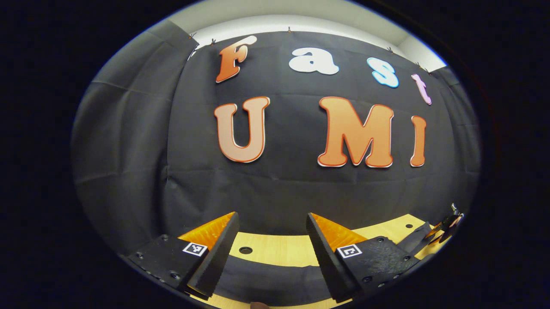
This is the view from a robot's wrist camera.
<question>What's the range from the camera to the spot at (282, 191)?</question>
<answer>55.0 centimetres.</answer>
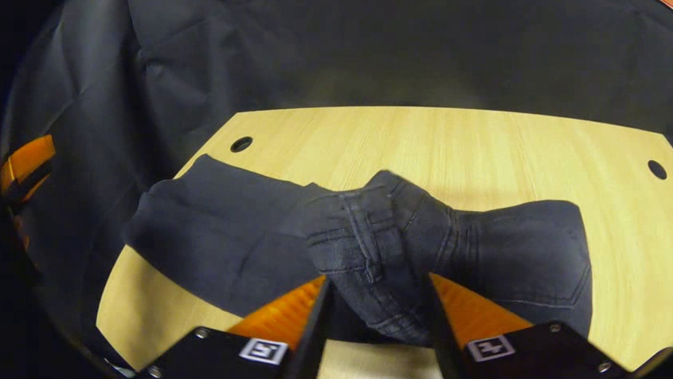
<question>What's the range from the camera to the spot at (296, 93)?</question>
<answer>55.4 centimetres.</answer>
